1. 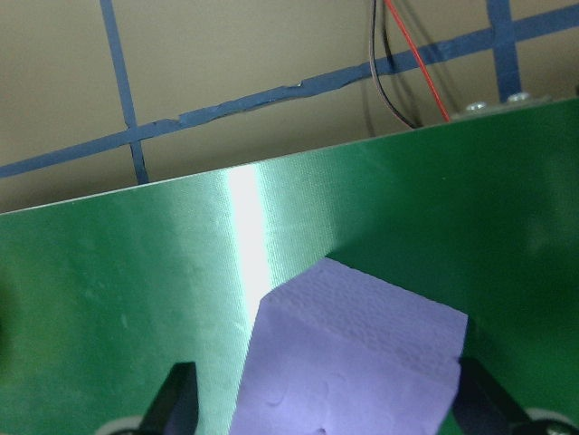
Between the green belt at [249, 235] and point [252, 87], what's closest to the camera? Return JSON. {"answer": "green belt at [249, 235]"}
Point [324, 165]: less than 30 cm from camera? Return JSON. {"answer": true}
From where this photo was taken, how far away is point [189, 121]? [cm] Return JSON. {"answer_cm": 28}
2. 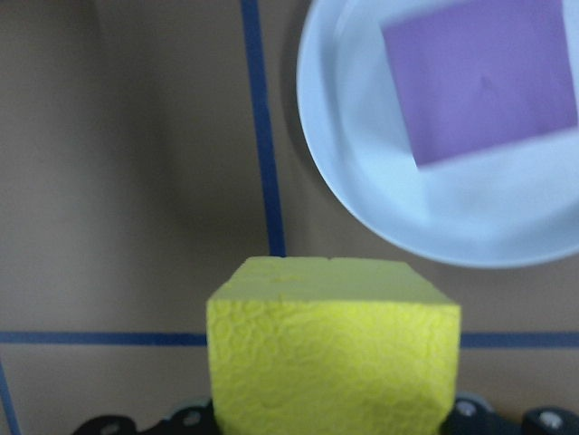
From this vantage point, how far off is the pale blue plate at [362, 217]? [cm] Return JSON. {"answer_cm": 22}
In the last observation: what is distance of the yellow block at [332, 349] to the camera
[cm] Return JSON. {"answer_cm": 10}
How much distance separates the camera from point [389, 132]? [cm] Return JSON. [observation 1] {"answer_cm": 23}
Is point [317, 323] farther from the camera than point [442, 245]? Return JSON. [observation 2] {"answer": false}
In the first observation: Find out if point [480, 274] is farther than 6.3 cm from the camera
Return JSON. {"answer": true}
